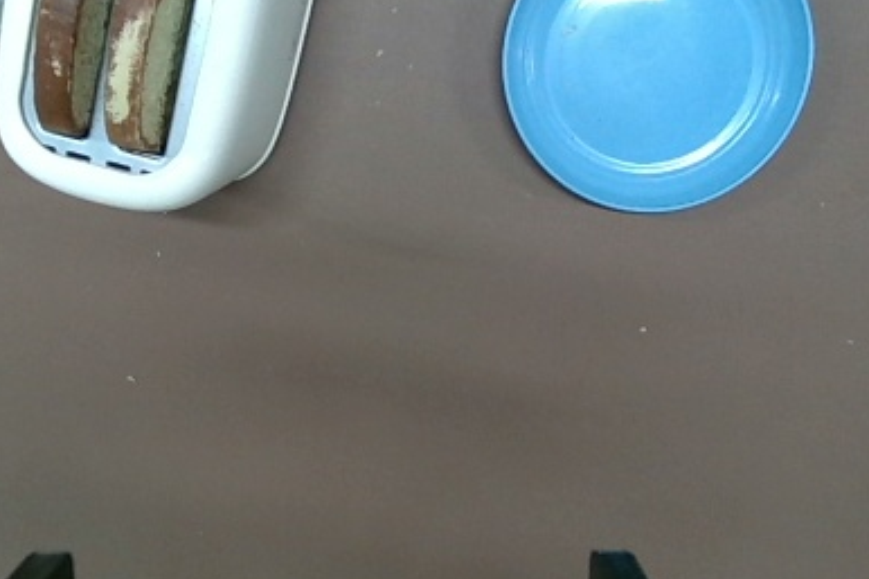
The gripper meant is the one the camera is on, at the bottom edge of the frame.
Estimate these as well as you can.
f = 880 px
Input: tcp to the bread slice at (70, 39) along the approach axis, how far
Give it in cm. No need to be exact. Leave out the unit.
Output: 26
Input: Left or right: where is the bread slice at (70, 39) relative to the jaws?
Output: left
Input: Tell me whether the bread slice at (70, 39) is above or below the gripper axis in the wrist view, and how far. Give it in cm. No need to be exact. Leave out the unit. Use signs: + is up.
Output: 13
